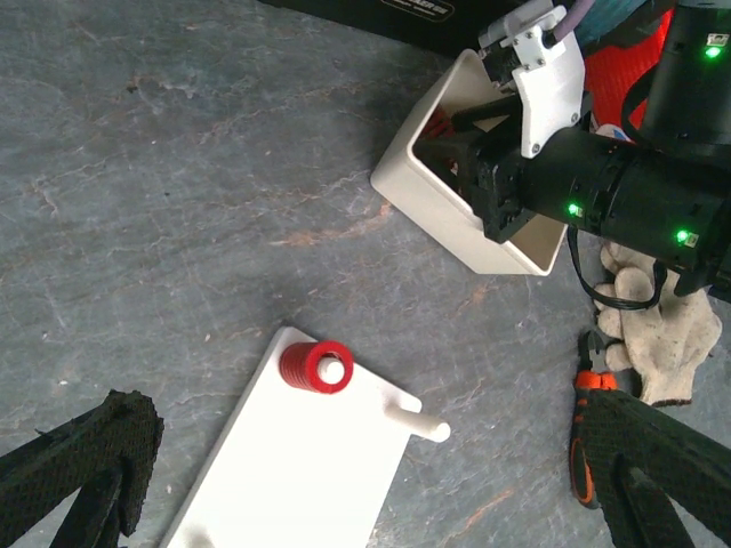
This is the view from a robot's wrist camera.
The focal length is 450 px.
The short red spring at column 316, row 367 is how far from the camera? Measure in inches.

In camera coordinates, the short red spring at column 316, row 367 has a depth of 9.9 inches.

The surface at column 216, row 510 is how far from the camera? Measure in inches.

In camera coordinates, the surface at column 216, row 510 has a depth of 10.2 inches.

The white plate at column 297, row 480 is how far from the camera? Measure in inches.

In camera coordinates, the white plate at column 297, row 480 has a depth of 11.2 inches.

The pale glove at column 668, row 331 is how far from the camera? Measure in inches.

In camera coordinates, the pale glove at column 668, row 331 has a depth of 16.9 inches.

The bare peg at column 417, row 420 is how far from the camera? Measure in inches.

In camera coordinates, the bare peg at column 417, row 420 has a depth of 11.6 inches.

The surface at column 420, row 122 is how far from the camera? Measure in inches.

In camera coordinates, the surface at column 420, row 122 has a depth of 11.8 inches.

